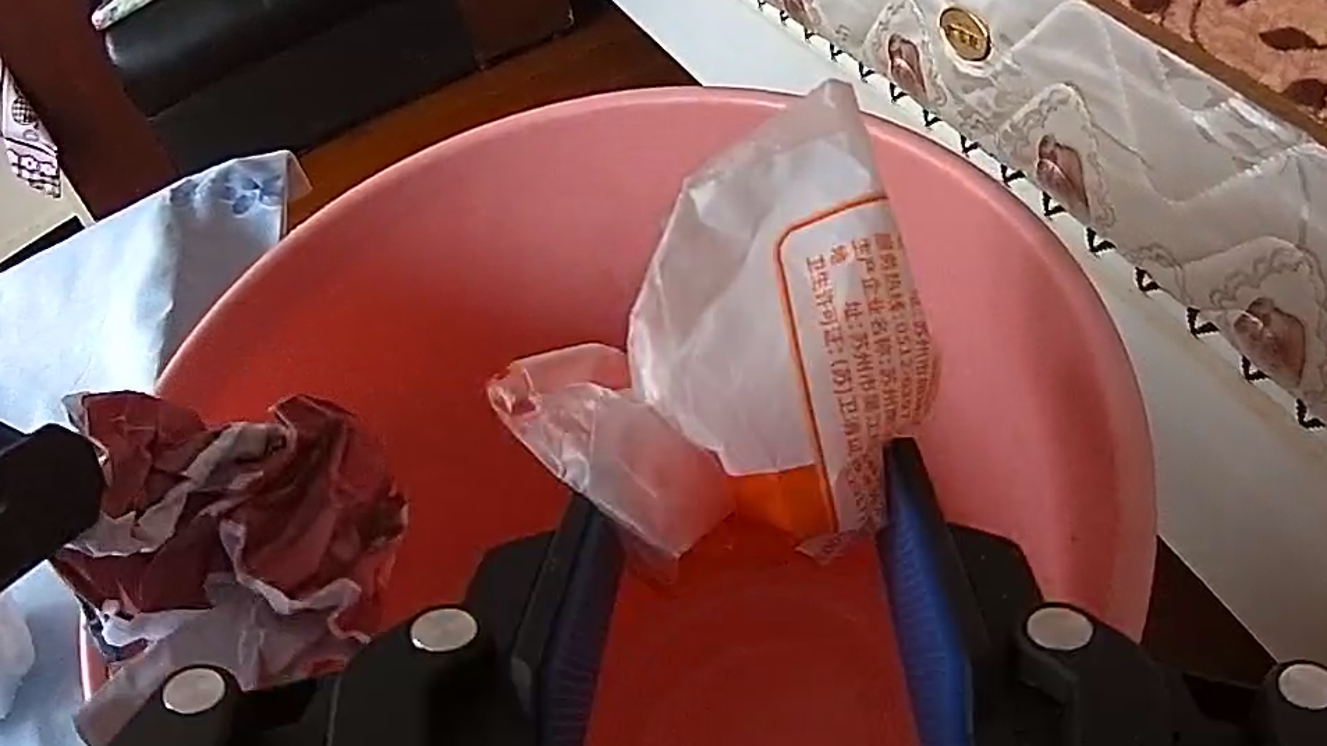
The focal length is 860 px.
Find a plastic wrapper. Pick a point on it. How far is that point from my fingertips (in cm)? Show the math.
Where the fingertips would meet: at (757, 484), depth: about 12.9 cm
Plastic wrapper: at (772, 370), depth: about 11.1 cm
Forward = object depth - fingertip depth = 11.1 - 12.9 = -1.8 cm
Right of the fingertips: about 0.2 cm
Down from the fingertips: about -2.0 cm
Straight-line distance = sqrt(forward^2 + right^2 + down^2) = sqrt((-1.8)^2 + 0.2^2 + (-2.0)^2) = 2.7 cm
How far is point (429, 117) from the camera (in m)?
1.299
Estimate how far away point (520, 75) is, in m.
1.339
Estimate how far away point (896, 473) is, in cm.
10.8
